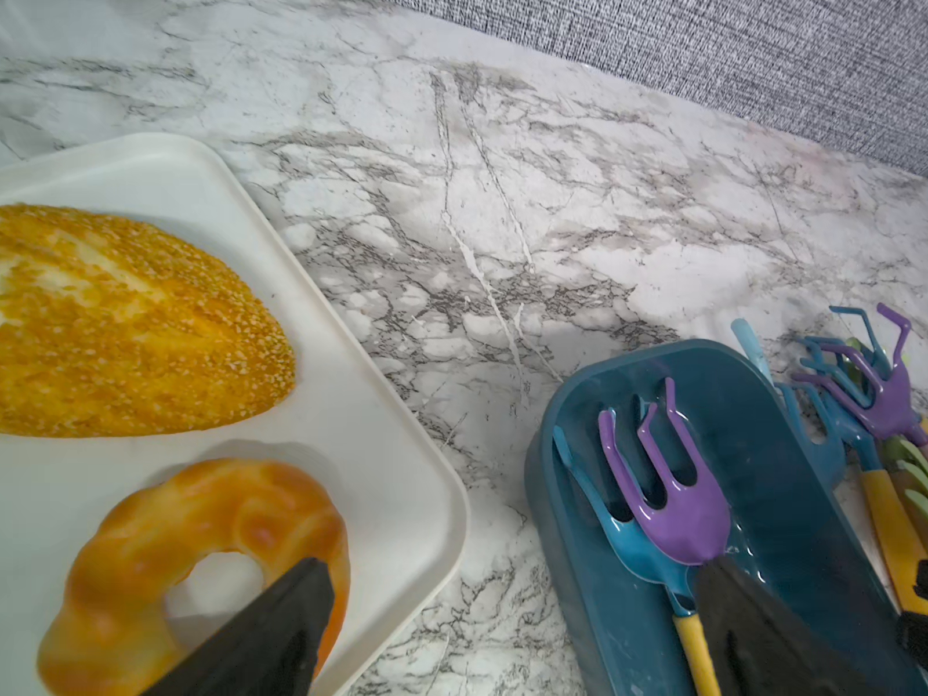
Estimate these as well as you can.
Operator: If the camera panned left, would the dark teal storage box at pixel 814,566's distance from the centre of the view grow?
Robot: Yes
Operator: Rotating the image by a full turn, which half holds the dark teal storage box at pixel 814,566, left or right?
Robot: Right
